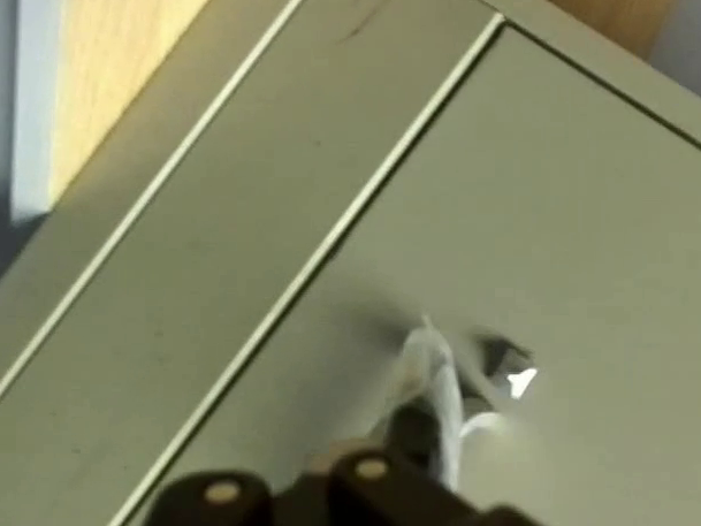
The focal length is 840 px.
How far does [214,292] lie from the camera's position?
36.4cm

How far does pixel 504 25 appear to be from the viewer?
34.6 cm

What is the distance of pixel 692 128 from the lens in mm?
303

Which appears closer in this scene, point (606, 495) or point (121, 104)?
point (606, 495)

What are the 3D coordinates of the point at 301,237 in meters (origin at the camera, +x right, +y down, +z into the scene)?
(-0.019, -0.010, 0.354)

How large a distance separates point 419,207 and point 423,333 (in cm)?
5.1

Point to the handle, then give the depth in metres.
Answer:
(512, 373), 0.304 metres

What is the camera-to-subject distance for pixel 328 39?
371mm

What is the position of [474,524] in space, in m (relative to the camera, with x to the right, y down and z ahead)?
(0.014, 0.030, 0.093)

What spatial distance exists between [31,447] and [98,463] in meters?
0.03

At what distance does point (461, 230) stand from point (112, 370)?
15.9 centimetres

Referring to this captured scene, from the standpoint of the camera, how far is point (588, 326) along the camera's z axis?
30.3 cm

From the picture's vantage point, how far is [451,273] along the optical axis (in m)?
0.33

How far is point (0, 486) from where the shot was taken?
38.4cm

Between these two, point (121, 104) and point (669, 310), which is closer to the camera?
point (669, 310)

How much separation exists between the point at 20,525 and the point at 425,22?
0.882 ft

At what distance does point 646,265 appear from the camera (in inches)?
11.80
